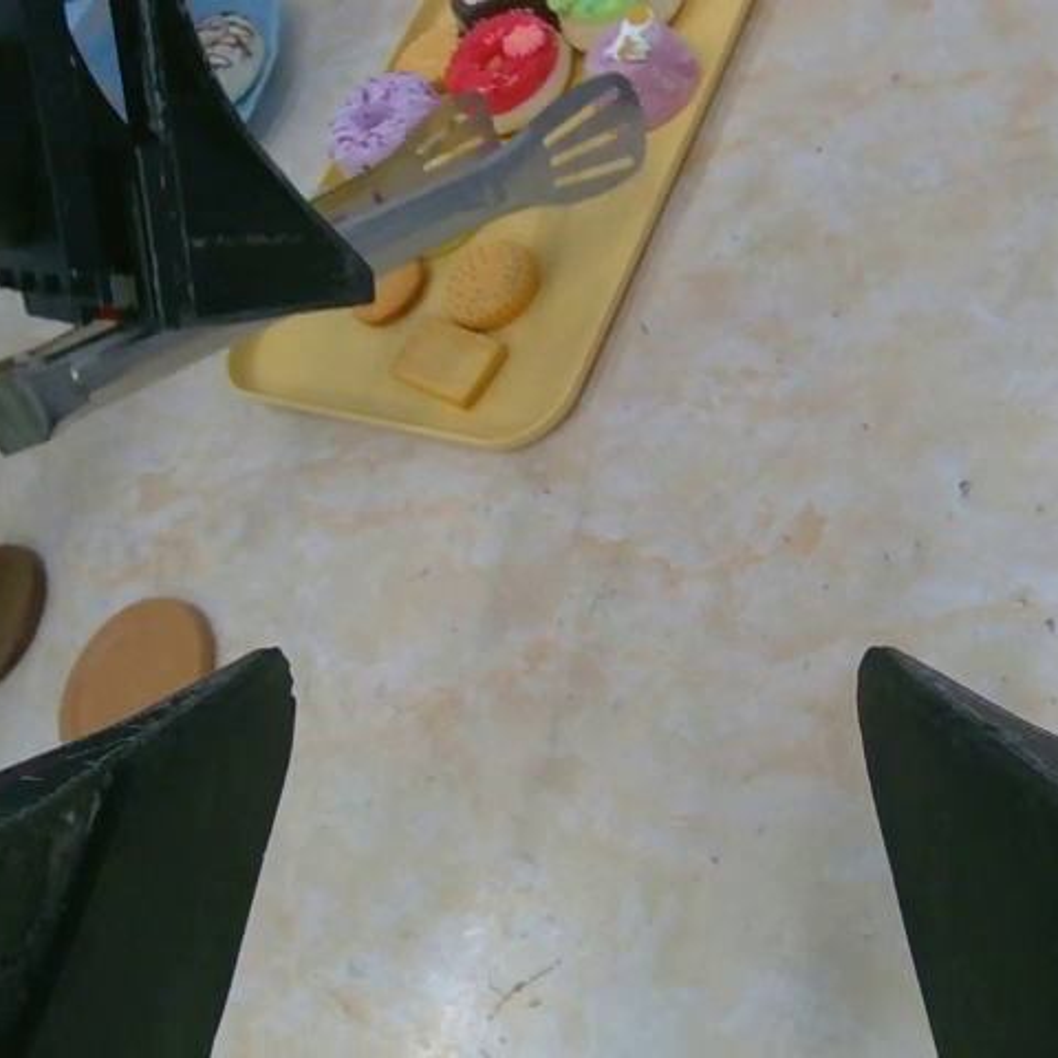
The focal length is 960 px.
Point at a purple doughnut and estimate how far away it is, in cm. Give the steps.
Location: (395, 100)
Edge pixels: (336, 160), (420, 76)
Apparent size = √((420 − 336)² + (160 − 76)²) = 119 px
Physical size ≈ 6.4 cm
Distance from the camera = focal length × physical size / apparent size = 960 × 6.4 / 119 = 51.6 cm
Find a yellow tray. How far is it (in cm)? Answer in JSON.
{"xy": [309, 364], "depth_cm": 49.6}
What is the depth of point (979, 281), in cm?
36.3
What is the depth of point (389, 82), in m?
0.52
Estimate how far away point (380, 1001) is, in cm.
34.2
